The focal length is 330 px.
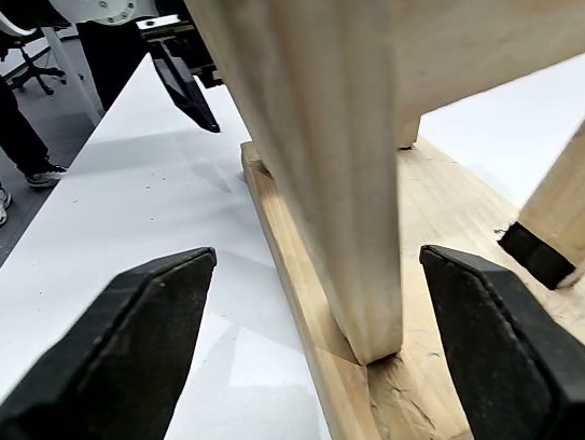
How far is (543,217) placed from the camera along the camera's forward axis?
0.491 feet

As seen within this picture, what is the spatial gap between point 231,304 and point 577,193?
0.563 ft

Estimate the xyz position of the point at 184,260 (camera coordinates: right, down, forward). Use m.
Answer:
(-0.028, 0.011, 0.086)

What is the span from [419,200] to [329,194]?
0.163 meters

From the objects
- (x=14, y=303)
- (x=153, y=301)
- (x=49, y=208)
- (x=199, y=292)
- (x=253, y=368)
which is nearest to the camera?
(x=153, y=301)

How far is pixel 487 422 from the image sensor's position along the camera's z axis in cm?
6.1

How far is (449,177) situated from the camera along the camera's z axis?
22.6cm

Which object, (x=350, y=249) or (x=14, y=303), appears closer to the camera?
(x=350, y=249)

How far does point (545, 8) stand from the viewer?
0.071m

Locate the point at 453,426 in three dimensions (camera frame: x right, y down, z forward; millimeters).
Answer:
(54, 69, 105)

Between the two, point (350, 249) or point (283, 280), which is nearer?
point (350, 249)

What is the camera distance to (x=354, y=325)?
0.102 meters

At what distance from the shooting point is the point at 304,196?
0.070 metres

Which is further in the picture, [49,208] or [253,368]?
[49,208]

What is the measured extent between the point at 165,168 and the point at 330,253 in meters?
0.273

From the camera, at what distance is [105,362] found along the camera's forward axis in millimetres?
55

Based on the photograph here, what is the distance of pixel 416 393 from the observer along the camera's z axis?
0.375ft

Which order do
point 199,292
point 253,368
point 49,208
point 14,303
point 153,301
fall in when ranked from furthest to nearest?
point 49,208
point 14,303
point 253,368
point 199,292
point 153,301

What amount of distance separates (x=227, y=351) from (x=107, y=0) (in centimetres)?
29.1

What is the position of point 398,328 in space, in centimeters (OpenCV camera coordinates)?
(3.7, 3.8, 11.1)

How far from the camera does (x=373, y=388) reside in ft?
0.384

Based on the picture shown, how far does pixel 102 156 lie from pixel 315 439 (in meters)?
0.320

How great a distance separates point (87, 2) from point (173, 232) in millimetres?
202
